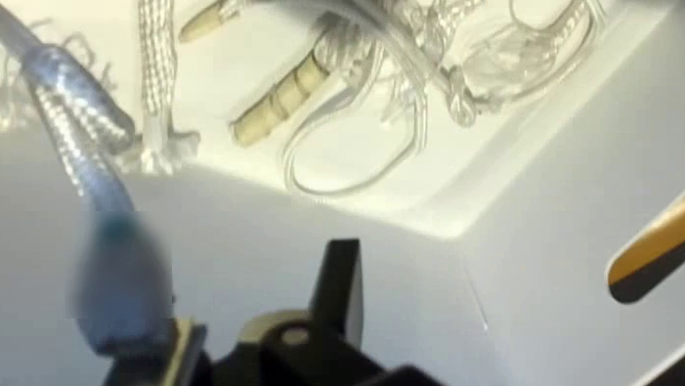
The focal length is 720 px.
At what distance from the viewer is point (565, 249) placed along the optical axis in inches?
16.40

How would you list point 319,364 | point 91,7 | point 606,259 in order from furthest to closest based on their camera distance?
point 606,259
point 91,7
point 319,364

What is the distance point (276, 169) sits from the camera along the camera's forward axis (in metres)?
0.402

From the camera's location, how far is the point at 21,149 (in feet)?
1.238

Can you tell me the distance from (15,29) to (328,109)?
0.145m

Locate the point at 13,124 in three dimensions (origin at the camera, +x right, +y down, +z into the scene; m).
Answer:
(-0.155, -0.033, 0.364)

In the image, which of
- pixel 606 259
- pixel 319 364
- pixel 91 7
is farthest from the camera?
pixel 606 259

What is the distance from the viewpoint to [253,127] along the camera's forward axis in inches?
15.09

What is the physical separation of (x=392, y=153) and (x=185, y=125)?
11.1 cm

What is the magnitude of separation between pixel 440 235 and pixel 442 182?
4.4 cm

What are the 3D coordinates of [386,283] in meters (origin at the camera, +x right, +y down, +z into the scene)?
(0.026, 0.053, 0.419)

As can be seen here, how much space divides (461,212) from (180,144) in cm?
17.1

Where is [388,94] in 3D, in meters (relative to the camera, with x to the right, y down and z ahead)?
(0.025, -0.052, 0.378)

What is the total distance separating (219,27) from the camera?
349 mm

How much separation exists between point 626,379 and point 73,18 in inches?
12.69

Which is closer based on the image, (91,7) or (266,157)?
(91,7)

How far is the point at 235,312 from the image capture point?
37.9 centimetres

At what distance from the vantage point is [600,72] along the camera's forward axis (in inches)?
15.28

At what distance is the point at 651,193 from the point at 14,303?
1.030ft

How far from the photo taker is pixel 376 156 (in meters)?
0.405

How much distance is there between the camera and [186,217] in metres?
0.393

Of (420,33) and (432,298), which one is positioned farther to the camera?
(432,298)
